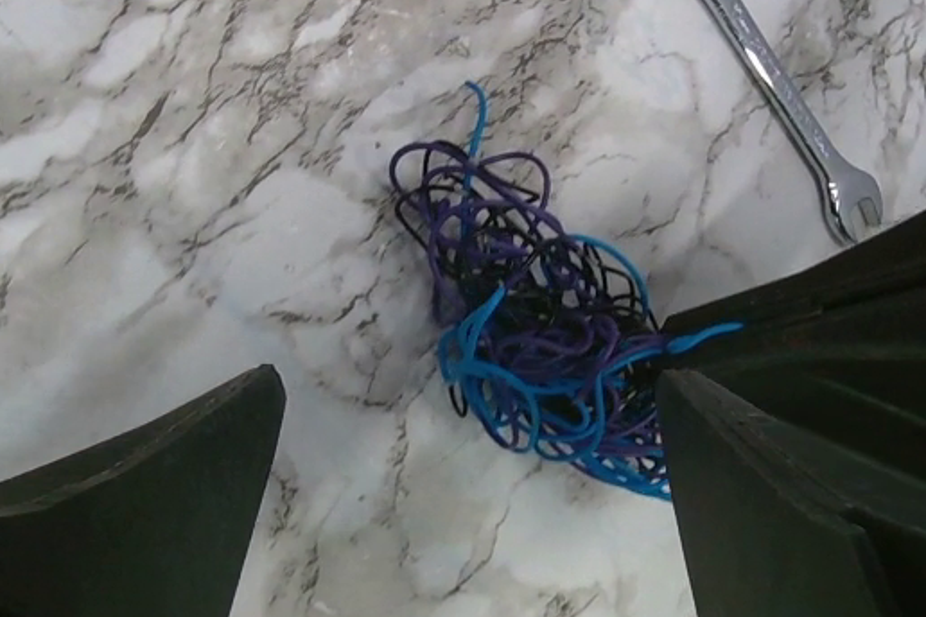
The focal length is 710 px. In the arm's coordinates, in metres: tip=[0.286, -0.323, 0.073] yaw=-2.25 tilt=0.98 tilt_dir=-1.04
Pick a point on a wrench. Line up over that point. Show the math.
Wrench: at (851, 194)
Spot straight below the gripper: (390, 369)
Gap right in the image ≈ 0.189 m
Gap up in the image ≈ 0.062 m
Image right, in the arm's axes = (cos(yaw), sin(yaw)) = (cos(-2.25), sin(-2.25)) = (-0.628, -0.778)
Image up, in the arm's axes = (-sin(yaw), cos(yaw)) = (0.778, -0.628)
Move = gap right × image right + gap up × image up = 0.189 × (-0.628, -0.778) + 0.062 × (0.778, -0.628) = (-0.070, -0.186) m
New position = tip + move = (0.286, -0.323) + (-0.070, -0.186) = (0.216, -0.509) m
Length of the move = √((-0.070)² + (-0.186)²) = 0.199 m
Lined up already (within 0.02 m)? 0.199 ≥ 0.02, so no
